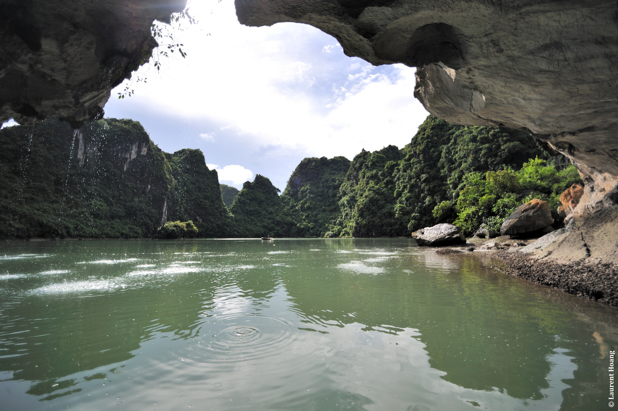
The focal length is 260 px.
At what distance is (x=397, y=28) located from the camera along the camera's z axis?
13.5 ft

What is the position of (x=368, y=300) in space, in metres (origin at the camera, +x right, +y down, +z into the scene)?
(1.54, 2.48, 6.76)

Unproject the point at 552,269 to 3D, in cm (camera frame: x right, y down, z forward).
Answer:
(765, 202, 816)

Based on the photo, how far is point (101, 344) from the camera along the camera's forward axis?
426cm

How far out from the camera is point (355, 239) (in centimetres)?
5309

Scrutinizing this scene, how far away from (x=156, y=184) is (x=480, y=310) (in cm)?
8961

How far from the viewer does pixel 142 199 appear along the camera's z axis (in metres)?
74.8

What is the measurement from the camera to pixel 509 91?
533 cm

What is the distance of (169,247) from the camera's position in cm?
2950

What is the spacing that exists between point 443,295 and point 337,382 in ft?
17.1

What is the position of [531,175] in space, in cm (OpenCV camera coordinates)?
(1887, -253, 2202)

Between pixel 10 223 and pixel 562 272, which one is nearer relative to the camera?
pixel 562 272

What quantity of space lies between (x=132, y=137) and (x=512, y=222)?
90900 millimetres

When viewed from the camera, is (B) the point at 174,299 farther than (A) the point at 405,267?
No

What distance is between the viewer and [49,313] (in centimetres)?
588

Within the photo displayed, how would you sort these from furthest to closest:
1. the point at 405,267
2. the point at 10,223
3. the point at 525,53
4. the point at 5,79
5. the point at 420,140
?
the point at 420,140 > the point at 10,223 > the point at 405,267 > the point at 5,79 > the point at 525,53

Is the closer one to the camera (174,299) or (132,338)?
(132,338)

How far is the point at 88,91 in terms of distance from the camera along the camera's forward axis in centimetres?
611

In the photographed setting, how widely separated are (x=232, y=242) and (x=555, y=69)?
47.0m

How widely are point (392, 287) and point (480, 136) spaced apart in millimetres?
45129

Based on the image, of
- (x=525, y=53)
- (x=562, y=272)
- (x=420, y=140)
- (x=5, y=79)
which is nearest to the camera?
(x=525, y=53)

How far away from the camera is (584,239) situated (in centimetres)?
826

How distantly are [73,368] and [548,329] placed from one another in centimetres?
749
